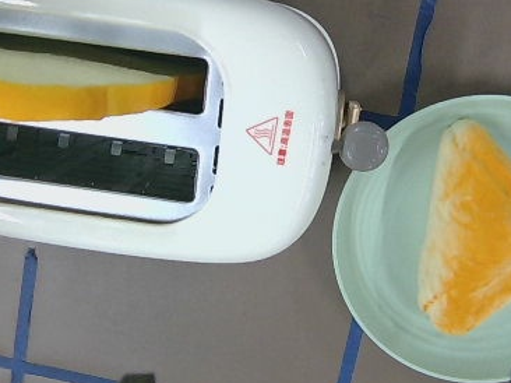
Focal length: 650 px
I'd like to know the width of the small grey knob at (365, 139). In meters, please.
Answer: 0.022 meters, roughly.
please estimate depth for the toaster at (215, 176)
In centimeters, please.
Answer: It's roughly 29.5 centimeters from the lens.
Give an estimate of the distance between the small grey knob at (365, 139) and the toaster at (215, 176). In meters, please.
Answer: It's about 0.072 meters.
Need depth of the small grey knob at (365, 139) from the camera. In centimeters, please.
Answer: Depth: 30.4 centimeters.
